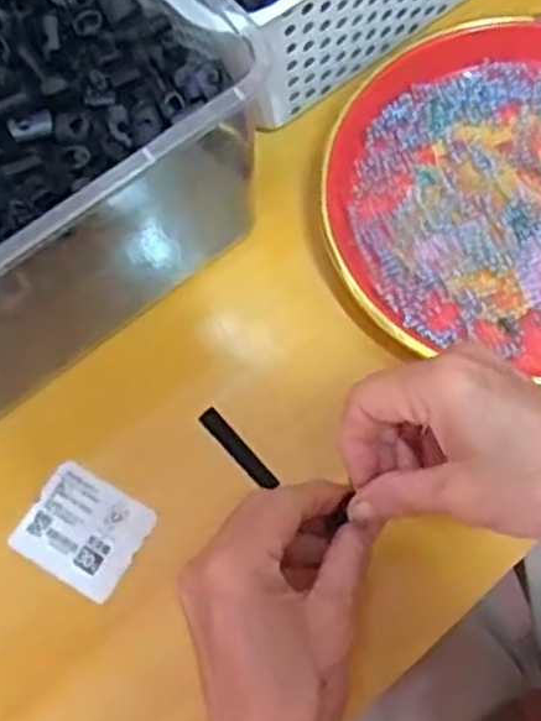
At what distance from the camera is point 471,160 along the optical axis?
481 mm

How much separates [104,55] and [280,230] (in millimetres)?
130

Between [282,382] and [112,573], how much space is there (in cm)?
12.5

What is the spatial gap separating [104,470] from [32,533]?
4.5 centimetres

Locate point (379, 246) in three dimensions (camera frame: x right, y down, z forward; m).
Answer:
(0.060, -0.063, 0.471)

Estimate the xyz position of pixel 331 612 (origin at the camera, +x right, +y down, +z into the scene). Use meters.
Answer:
(0.024, 0.097, 0.341)

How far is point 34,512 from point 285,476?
4.99 inches

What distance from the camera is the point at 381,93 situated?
0.496 m

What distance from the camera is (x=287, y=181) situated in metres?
0.503

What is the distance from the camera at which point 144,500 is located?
0.452m

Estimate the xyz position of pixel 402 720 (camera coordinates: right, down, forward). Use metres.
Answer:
(0.068, 0.180, 0.444)

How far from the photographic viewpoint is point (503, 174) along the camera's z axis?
0.474 metres

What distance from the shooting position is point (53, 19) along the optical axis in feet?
1.417

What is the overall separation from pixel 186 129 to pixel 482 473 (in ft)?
0.582

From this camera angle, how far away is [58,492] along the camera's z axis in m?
0.458

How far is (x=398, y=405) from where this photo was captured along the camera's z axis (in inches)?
13.29

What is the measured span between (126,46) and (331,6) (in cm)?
10.3

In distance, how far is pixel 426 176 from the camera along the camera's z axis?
483mm
